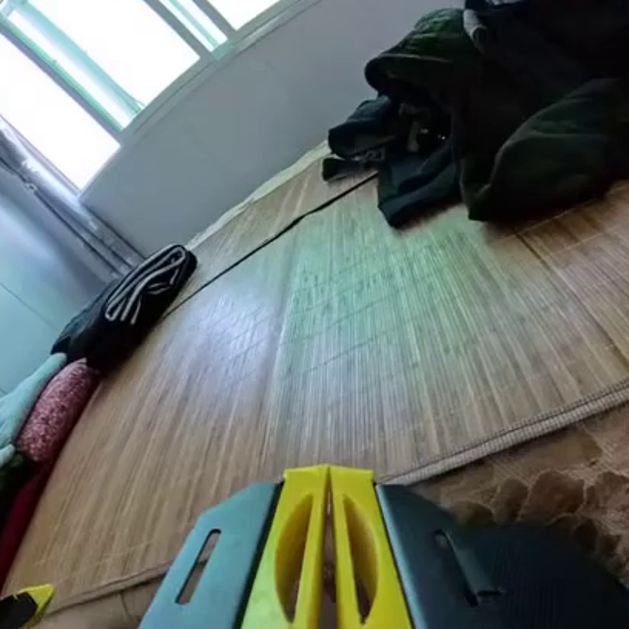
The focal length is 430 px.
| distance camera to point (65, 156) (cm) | 296 |
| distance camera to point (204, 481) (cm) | 47 |
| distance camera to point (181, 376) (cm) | 79 |
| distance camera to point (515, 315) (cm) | 37 |
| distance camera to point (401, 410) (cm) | 36 |
